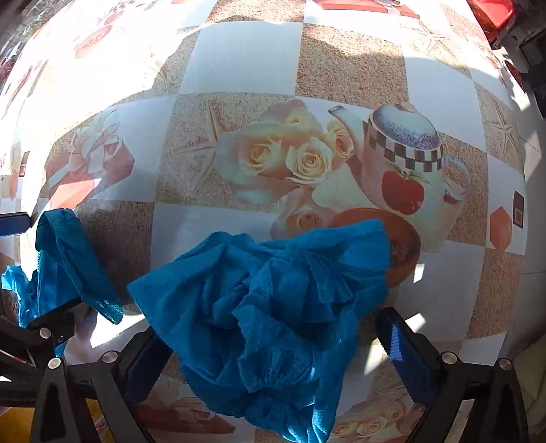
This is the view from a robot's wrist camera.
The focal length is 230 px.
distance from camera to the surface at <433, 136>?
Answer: 103 mm
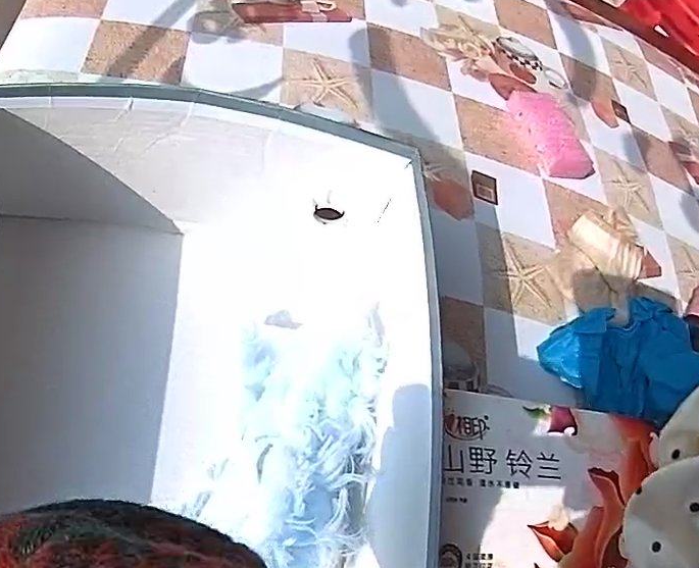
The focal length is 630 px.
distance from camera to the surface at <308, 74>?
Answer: 435 mm
